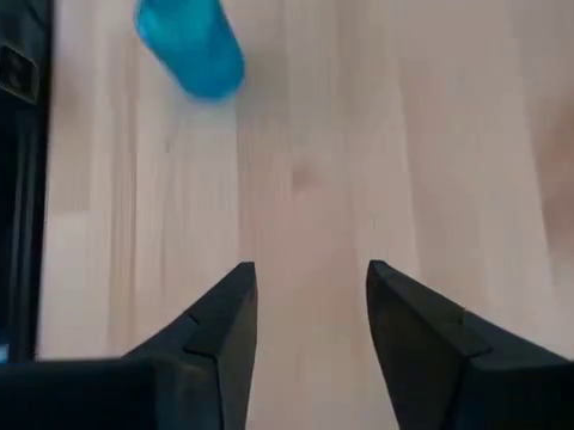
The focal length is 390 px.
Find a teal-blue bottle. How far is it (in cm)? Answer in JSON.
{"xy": [184, 29], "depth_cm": 26.7}
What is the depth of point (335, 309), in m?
0.306
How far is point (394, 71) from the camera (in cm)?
32.7
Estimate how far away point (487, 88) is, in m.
0.310
